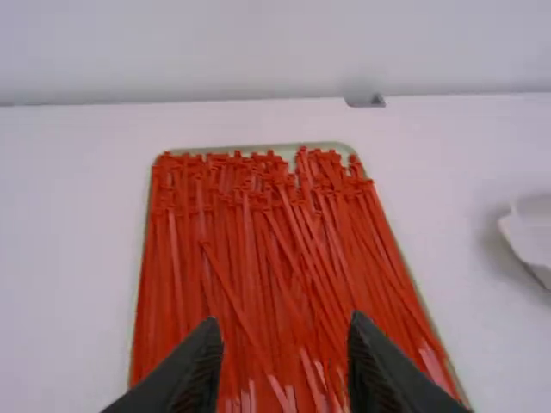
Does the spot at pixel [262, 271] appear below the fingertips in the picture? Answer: no
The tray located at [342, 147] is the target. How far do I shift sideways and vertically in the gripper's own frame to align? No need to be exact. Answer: right: 8 centimeters, down: 5 centimeters
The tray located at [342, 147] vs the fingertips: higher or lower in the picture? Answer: higher
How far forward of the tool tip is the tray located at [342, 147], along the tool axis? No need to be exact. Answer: approx. 38 centimeters
